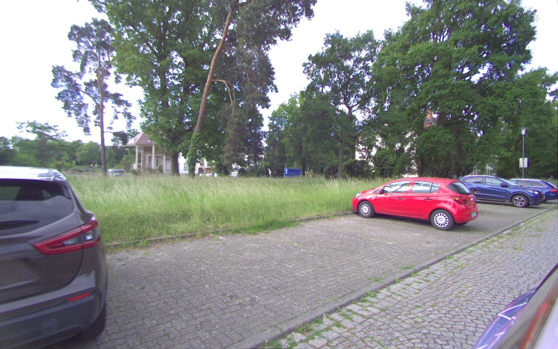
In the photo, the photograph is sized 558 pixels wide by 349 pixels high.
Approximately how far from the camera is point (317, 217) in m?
9.55

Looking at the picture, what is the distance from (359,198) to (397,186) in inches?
63.8

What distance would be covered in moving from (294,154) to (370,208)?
4699 cm

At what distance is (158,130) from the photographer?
2914 centimetres

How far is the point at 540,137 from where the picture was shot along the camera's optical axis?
5458 centimetres

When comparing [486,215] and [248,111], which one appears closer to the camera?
[486,215]

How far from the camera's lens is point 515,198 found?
50.0ft

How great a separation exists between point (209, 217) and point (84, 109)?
4120cm

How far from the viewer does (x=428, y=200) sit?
8678mm

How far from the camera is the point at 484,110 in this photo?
31.0m

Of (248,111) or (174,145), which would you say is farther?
(174,145)

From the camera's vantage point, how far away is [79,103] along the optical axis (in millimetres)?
39360

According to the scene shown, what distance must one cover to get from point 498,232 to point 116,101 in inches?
1696

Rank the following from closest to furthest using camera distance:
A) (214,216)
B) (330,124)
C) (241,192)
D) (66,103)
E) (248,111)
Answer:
(214,216), (241,192), (248,111), (330,124), (66,103)

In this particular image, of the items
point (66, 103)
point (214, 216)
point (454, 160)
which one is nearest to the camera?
point (214, 216)

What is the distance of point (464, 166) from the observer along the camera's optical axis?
4994cm

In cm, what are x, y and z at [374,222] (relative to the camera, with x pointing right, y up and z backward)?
(314, -155, -913)

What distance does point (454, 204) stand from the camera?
820 cm

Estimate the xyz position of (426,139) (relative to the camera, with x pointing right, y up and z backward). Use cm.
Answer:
(1820, 368, -3473)

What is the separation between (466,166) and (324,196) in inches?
1970

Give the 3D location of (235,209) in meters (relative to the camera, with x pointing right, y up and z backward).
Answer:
(-1.16, -1.09, -8.50)

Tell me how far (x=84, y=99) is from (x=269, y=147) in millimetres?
30920

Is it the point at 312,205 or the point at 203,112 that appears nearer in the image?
the point at 312,205
